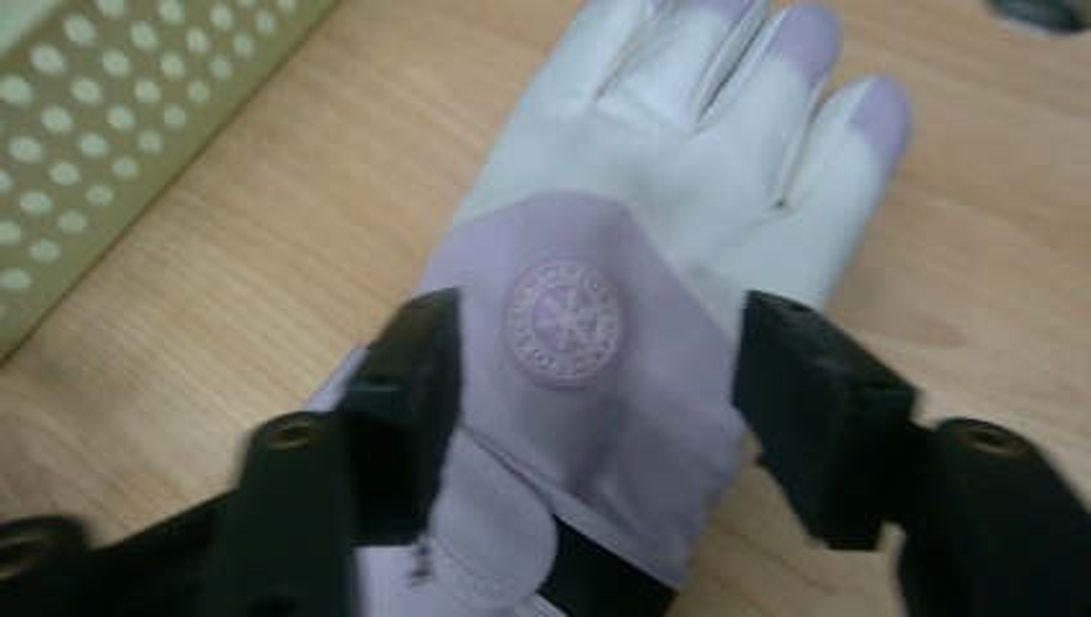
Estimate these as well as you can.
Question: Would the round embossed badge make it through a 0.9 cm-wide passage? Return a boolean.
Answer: false

